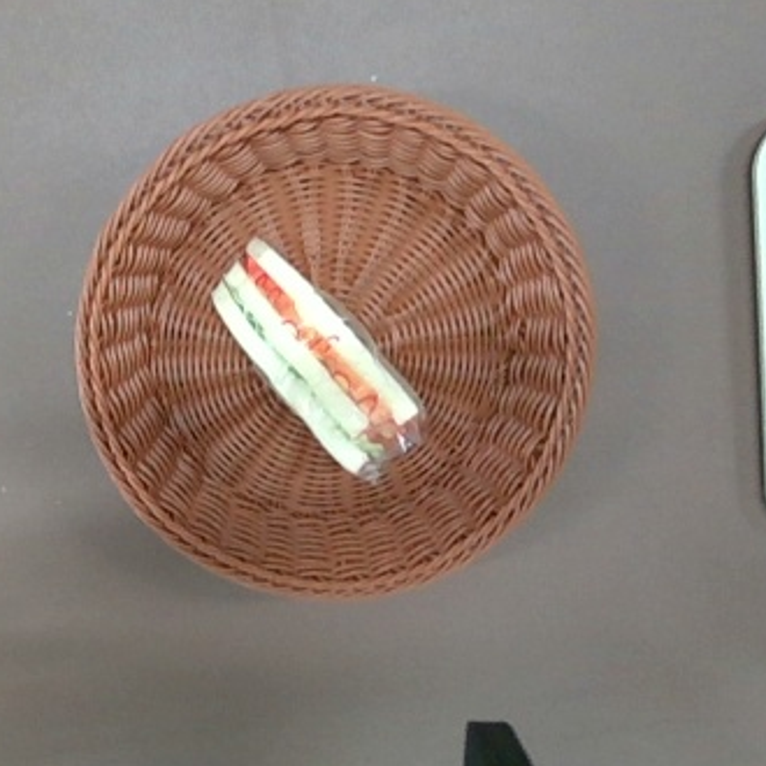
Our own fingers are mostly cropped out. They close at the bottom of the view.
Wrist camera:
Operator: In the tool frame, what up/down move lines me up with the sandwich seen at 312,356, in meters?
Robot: 0.05 m up.
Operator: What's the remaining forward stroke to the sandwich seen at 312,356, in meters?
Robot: ~0.32 m.
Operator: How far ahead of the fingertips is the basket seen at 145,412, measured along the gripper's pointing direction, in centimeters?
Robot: ~39 cm.
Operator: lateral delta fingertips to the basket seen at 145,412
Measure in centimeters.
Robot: 6 cm to the left.
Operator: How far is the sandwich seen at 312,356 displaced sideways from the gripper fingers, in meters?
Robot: 0.03 m to the right.
